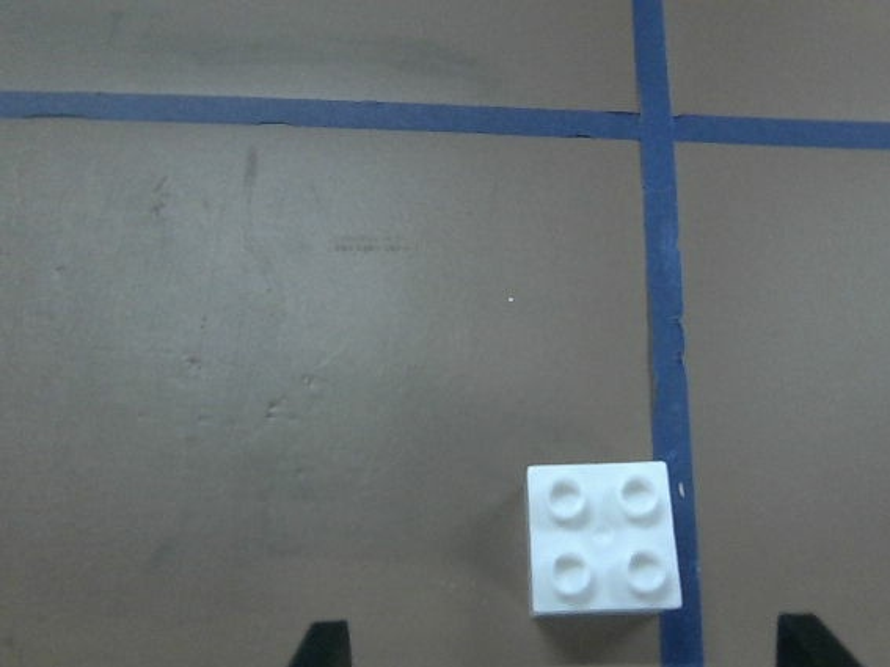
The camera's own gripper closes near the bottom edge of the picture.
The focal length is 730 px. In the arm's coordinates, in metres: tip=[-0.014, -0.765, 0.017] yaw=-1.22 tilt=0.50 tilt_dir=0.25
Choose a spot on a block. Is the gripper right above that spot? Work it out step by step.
Block: at (605, 539)
Going straight down, the gripper lands at: (554, 643)
Gap right in the image ~ 0.010 m
Gap up in the image ~ 0.021 m
Image right, in the arm's axes = (cos(yaw), sin(yaw)) = (cos(-1.22), sin(-1.22)) = (0.344, -0.939)
Image up, in the arm's axes = (-sin(yaw), cos(yaw)) = (0.939, 0.344)
Move = gap right * image right + gap up * image up = 0.010 * (0.344, -0.939) + 0.021 * (0.939, 0.344) = (0.023, -0.002) m
Goal = tip + move = (-0.014, -0.765) + (0.023, -0.002) = (0.009, -0.767) m
Distance to move = sqrt(0.023**2 + (-0.002)**2) = 0.023 m
Lined up (within 0.02 m)? 0.023 >= 0.02, so no
